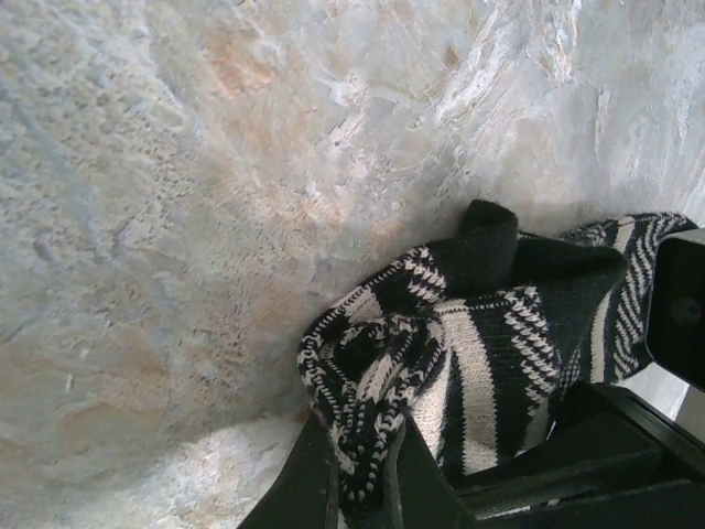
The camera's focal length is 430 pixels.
Q1. Who's closer to the camera, the counter located at <166, 220> or point <680, 58>? Answer in JSON.
A1. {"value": "counter located at <166, 220>"}

Q2. I'd like the distance from the camera to point <696, 181>. Answer in mm. Answer in JSON.
A2. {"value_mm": 223}

Q3. Need the farther of point <553, 88> and point <120, 408> from the camera. Answer in JSON.
A3. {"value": "point <553, 88>"}

Q4. Could you estimate how far point <441, 353> is from the camera, in mm? Answer in JSON.
A4. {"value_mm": 94}

Q5. Is point <365, 175> more than 230mm from where the picture was taken? Answer in JSON.
A5. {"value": false}

Q6. I want to know how far point <129, 466> is from the camera. Answer in mm. Answer in JSON.
A6. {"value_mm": 83}

